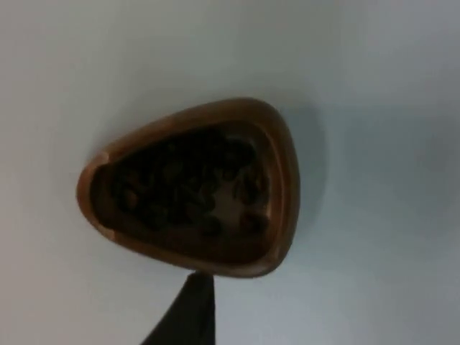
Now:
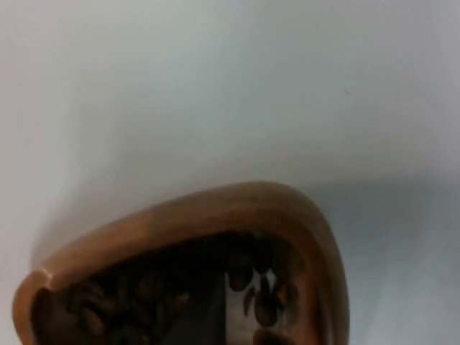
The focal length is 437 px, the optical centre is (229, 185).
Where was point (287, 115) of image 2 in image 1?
[262, 62]
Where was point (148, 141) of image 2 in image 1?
[170, 79]
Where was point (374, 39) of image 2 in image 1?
[317, 13]
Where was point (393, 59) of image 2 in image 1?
[329, 26]
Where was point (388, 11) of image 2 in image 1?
out of view
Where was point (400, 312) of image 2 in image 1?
[339, 198]
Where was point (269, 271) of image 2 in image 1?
[250, 166]
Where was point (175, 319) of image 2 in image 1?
[186, 198]
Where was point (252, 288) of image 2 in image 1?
[239, 179]
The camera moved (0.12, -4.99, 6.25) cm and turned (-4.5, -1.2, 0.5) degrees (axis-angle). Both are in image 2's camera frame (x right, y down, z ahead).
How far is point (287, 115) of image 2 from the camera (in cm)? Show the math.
Match in image 1: (262, 62)
Lens distortion: small
Corrected for the turn = (262, 62) rotated by (4.5, 1.2, -0.5) degrees = (271, 23)
Shift in y = 23 − 115 = -92 px
Pixels from centre = 23 − 185 = -162 px
Depth = (focal length × move down − pixels from centre × move ahead) ÷ shift = (437 × (-4.99) − (-162) × 6.25) ÷ (-92) = (-2180.63 − (-1012.5)) ÷ (-92) = -1168.13 ÷ (-92) = 12.7 cm
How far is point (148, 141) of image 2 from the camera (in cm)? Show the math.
Match in image 1: (170, 79)
Lens distortion: small
Corrected for the turn = (170, 79) rotated by (4.5, 1.2, -0.5) degrees = (177, 43)
Shift in y = 43 − 141 = -98 px
Pixels from centre = 43 − 185 = -142 px
Depth = (focal length × move down − pixels from centre × move ahead) ÷ shift = (437 × (-4.99) − (-142) × 6.25) ÷ (-98) = (-2180.63 − (-887.5)) ÷ (-98) = -1293.13 ÷ (-98) = 13.2 cm
